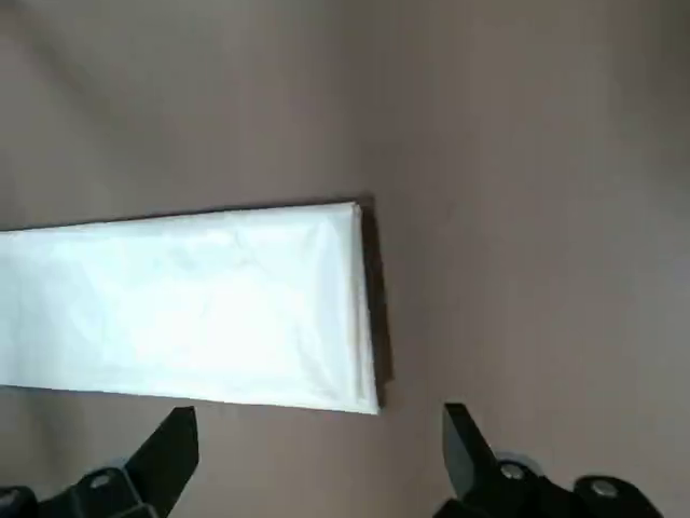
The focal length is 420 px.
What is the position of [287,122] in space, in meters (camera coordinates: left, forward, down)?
(0.061, 0.432, -0.143)

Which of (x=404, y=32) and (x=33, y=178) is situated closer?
(x=404, y=32)

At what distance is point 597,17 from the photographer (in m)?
0.332

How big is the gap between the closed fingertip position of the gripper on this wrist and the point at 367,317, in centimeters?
28.5

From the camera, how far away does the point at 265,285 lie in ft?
1.553

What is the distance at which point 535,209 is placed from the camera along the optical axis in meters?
0.376

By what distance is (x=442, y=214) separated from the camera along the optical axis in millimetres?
403

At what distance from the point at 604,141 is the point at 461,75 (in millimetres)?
133

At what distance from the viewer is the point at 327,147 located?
0.425m

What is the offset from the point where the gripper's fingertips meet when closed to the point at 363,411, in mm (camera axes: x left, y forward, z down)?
(-28, 304, 112)

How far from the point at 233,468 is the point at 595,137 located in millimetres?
567

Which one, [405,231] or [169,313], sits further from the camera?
[169,313]

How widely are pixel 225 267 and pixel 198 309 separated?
2.82 inches

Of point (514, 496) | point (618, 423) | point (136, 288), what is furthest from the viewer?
point (136, 288)

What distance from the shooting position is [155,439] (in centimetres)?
11.7

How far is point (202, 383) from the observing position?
536mm

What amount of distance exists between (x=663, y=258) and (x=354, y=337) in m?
0.289

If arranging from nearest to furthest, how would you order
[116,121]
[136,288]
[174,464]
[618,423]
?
[174,464] → [618,423] → [116,121] → [136,288]

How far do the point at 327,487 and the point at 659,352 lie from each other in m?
0.391

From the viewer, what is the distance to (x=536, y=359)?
404mm

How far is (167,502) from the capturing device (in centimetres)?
11.5

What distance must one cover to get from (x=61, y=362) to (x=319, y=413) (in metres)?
0.407

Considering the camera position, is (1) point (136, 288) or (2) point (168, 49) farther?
(1) point (136, 288)

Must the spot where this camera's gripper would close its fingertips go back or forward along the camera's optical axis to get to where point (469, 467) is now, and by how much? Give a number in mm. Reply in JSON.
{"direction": "back", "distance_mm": 47}

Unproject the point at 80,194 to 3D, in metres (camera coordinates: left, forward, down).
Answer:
(0.346, 0.539, -0.086)

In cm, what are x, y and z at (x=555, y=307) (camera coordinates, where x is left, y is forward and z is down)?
(-19.6, 38.9, 4.3)

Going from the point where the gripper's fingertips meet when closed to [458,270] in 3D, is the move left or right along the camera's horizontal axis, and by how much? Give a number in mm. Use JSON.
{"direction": "right", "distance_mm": 119}
